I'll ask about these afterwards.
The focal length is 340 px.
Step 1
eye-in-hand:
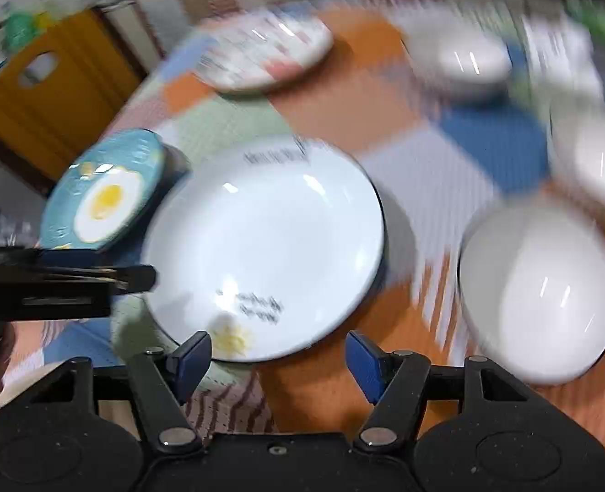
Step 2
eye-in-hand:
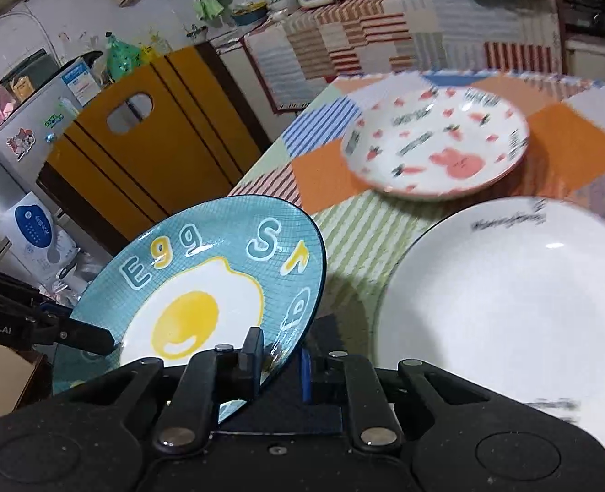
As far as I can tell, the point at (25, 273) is 1158 mm from the camera.
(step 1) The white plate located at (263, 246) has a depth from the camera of 281 mm.
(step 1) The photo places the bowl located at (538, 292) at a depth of 203 mm.
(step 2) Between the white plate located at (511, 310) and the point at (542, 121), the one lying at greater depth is the point at (542, 121).
